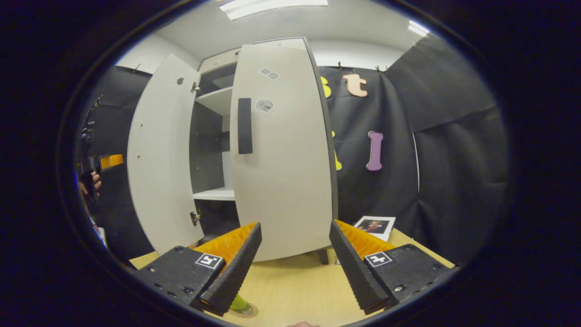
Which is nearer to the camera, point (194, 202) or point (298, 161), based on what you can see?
point (298, 161)

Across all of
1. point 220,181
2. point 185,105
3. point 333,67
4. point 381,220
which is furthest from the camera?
point 333,67

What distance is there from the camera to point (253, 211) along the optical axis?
0.330 metres

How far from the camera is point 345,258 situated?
8.8 centimetres

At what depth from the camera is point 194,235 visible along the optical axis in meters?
0.416

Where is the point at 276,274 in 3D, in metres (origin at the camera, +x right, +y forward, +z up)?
(-0.056, 0.398, -0.456)

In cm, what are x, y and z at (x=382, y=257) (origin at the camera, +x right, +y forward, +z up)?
(5.9, 6.1, -6.6)

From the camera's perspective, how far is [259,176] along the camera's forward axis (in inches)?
13.18

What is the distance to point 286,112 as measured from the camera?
1.141 ft

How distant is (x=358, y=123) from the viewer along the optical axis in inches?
33.35

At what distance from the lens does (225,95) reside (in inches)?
18.58

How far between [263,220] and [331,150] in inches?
10.53

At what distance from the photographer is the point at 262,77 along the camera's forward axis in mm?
334

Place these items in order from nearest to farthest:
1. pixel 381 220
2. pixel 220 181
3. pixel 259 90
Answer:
pixel 259 90 → pixel 381 220 → pixel 220 181

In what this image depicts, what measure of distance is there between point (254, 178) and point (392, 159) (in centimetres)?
92.0

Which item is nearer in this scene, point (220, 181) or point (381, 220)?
point (381, 220)

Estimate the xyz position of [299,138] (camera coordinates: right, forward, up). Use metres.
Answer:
(0.020, 0.354, 0.081)

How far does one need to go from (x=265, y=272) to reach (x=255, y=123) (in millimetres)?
590

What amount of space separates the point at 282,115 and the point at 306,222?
1.054ft

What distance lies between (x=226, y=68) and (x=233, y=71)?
41 mm

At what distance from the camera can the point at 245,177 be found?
328 millimetres

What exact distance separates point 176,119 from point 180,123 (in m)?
0.030
